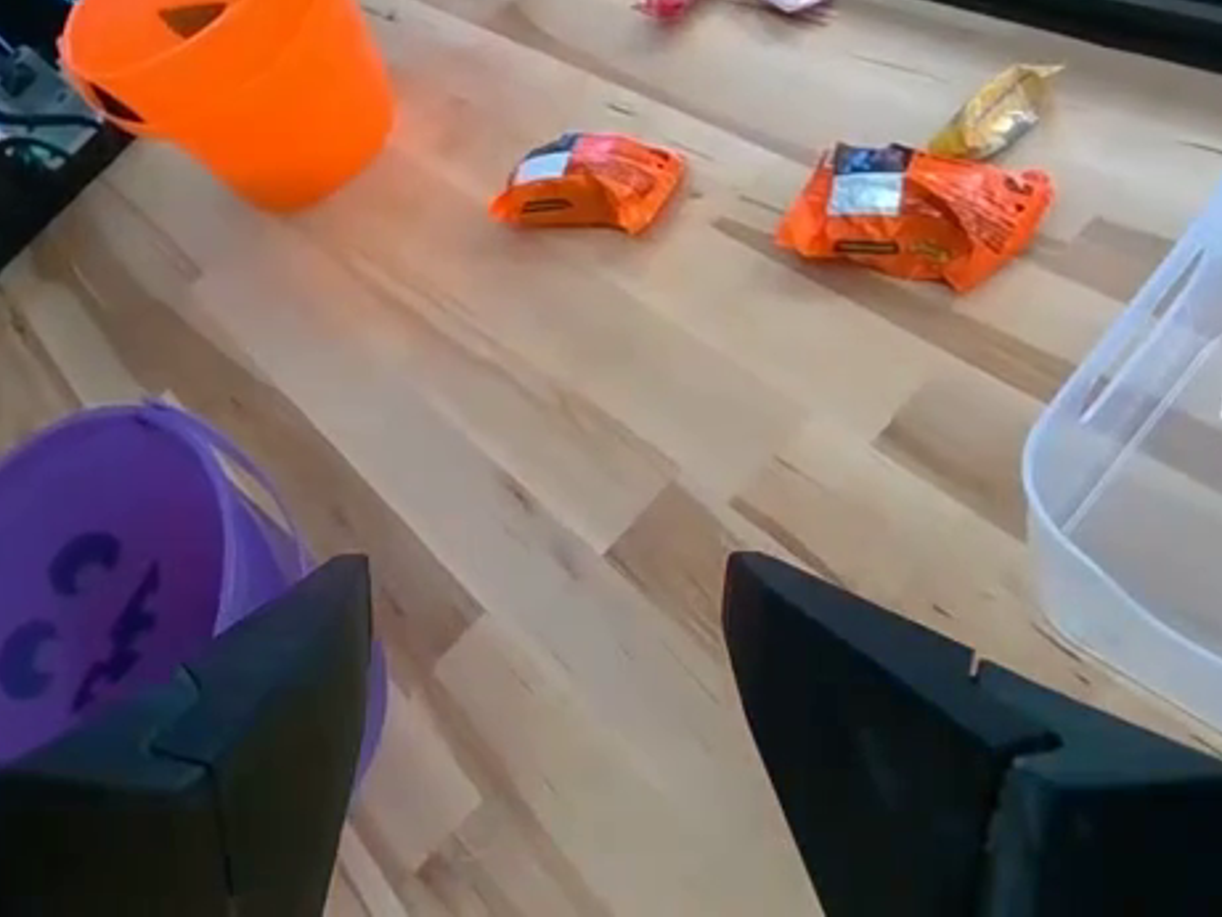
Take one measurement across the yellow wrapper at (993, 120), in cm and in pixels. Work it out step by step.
Physical size ≈ 4.6 cm
Edges: (956, 158), (1048, 66)
Apparent size = sqrt((1048 - 956)^2 + (158 - 66)^2) = 130 px
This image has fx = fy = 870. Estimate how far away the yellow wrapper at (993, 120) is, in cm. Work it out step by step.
Depth = focal length * physical size / apparent size = 870 * 4.6 / 130 = 30.8 cm
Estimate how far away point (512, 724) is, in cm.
29.9
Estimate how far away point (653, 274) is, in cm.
36.3
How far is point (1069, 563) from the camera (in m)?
0.25
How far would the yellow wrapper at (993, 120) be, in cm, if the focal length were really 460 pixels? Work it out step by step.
Depth = focal length * physical size / apparent size = 460 * 4.6 / 130 = 16.3 cm
